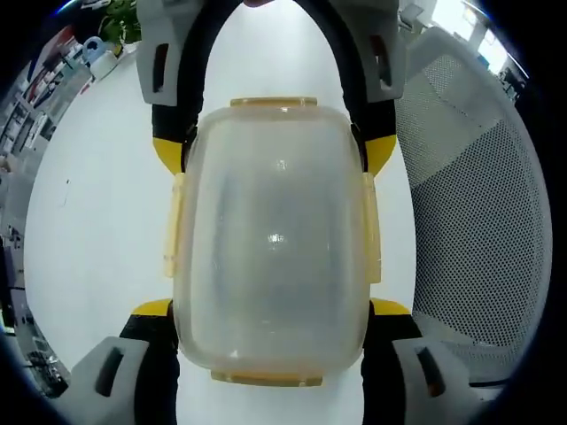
What distance is the point at (371, 86) from the camera at?

0.063m

In this picture, how far from the camera is the point at (141, 94)?

0.233m

How much distance separates the camera from the point at (317, 96)?

0.205m

In this picture, how far from the camera is the point at (221, 69)?

0.229m

From the camera, how far is the point at (419, 115)?

0.192m

What's the camera depth reading for the point at (132, 123)?

0.212m

